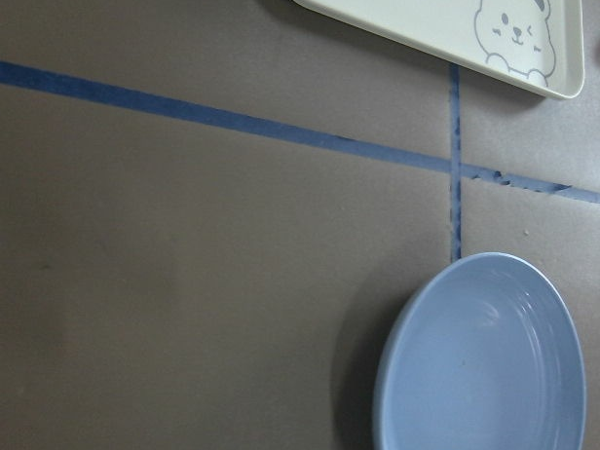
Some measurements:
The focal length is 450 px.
Under 20 inches from the camera, the surface at (x=45, y=375)?
yes
Where along the depth axis is the surface at (x=520, y=396), counting from the camera?
13.3 inches
I need to know which is nearer the camera, the surface at (x=353, y=185) or the surface at (x=20, y=139).
the surface at (x=20, y=139)
Of the surface at (x=100, y=425) and the surface at (x=224, y=100), which has the smaller depth?
the surface at (x=100, y=425)
Looking at this photo, what's the depth of the surface at (x=189, y=183)?
9.1 inches
What's the as-the-crow-flies distance from the surface at (x=100, y=425) to the surface at (x=353, y=185)?
7.3 inches
